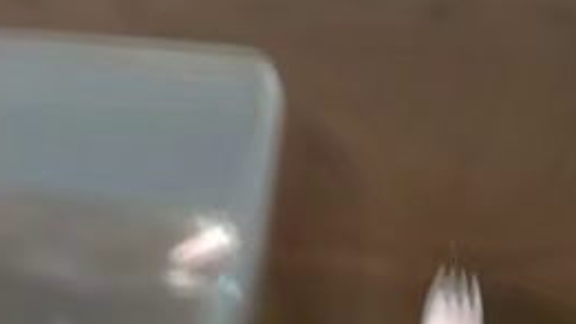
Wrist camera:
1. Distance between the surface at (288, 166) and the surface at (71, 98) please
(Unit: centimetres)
About 13.1 centimetres, straight-line.
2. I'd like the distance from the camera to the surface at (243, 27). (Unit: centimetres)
51.4 centimetres from the camera.
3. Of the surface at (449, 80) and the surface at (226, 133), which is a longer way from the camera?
The surface at (449, 80) is further.
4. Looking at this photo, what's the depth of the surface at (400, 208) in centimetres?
Its depth is about 38.7 centimetres.
